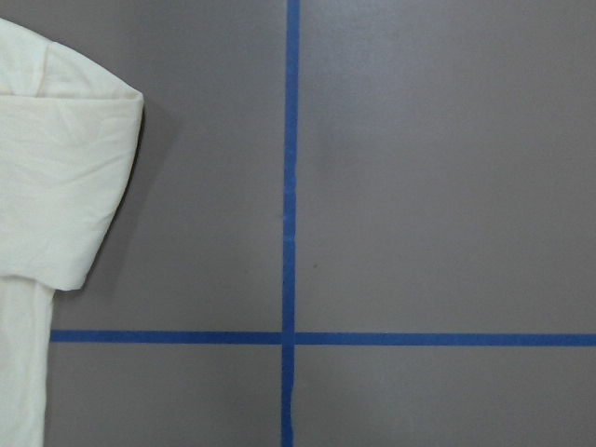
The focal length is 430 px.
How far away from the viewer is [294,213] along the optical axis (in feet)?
1.100

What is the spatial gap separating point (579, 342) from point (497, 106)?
19.6 cm

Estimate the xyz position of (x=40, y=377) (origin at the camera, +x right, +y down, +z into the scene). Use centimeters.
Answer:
(-20.1, 12.1, 33.3)

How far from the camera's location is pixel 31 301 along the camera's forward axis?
0.333 m

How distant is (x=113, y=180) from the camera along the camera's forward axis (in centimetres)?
32.6

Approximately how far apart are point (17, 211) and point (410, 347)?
1.055 feet

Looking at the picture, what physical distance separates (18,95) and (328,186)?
0.827ft

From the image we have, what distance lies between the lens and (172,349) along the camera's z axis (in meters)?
0.335

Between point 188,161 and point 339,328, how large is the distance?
175 mm

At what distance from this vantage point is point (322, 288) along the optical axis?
33.6 centimetres

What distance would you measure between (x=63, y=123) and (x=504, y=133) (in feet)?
1.120

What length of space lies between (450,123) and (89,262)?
0.296 m

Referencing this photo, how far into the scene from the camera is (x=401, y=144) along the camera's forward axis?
0.336 meters

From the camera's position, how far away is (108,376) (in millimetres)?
335

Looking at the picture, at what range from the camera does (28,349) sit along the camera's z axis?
333mm

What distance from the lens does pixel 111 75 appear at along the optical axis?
1.095 ft

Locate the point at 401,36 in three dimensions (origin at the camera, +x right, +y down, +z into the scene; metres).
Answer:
(0.080, -0.144, 0.335)

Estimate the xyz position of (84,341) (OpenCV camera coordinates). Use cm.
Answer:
(-16.7, 9.3, 33.5)
